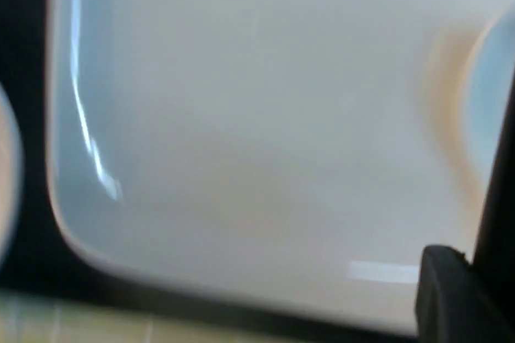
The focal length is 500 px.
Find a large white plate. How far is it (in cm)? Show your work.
Position in the image: (262, 179)
Opposite edges: (48, 134), (453, 140)
Size in pixels = √((453 − 48)² + (140 − 134)²) = 405 px
Actual size ≈ 19.2 cm
Depth = focal length × actual size ÷ size in pixels = 500 × 19.2 ÷ 405 = 23.7 cm
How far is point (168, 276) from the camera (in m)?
0.260
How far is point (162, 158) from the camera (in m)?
0.243
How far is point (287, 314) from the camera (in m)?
0.268
